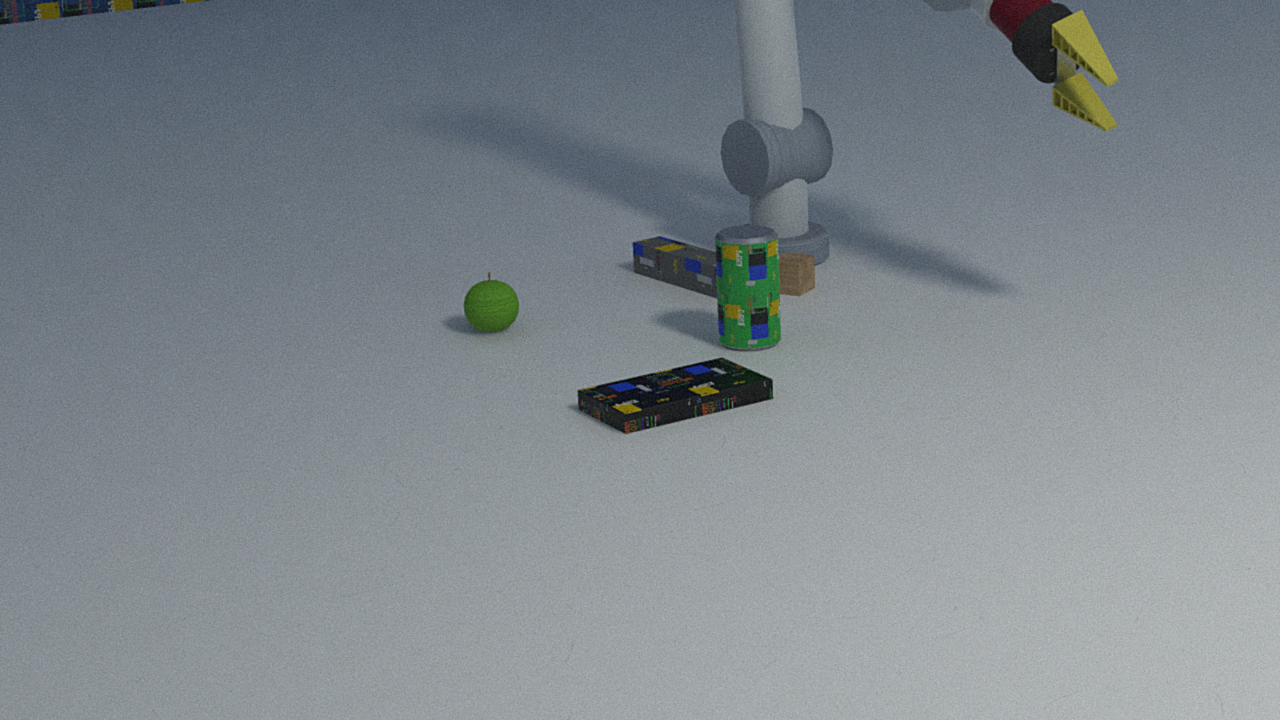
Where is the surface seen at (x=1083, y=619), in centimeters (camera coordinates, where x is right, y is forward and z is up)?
(33.1, 168.4, -19.4)

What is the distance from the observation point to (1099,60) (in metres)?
2.216

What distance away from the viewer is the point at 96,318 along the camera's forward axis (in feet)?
8.553

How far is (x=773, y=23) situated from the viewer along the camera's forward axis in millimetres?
2611

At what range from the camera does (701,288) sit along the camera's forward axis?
2583 mm

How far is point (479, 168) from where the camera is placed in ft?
10.771

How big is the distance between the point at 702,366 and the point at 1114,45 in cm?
200.5

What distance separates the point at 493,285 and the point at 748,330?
296mm

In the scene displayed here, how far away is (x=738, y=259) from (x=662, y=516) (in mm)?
479

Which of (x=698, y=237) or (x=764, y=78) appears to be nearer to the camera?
(x=764, y=78)

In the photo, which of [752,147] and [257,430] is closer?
[257,430]

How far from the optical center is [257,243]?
9.560 ft

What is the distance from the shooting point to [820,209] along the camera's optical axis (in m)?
2.947

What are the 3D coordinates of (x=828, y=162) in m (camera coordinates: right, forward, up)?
(0.223, 2.673, 0.234)

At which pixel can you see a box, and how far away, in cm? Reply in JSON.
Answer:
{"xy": [676, 264], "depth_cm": 261.3}

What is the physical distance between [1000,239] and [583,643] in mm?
1230

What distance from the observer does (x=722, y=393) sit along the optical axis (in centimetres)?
217.8

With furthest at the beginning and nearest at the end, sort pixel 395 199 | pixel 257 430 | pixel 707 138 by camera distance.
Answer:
pixel 707 138, pixel 395 199, pixel 257 430
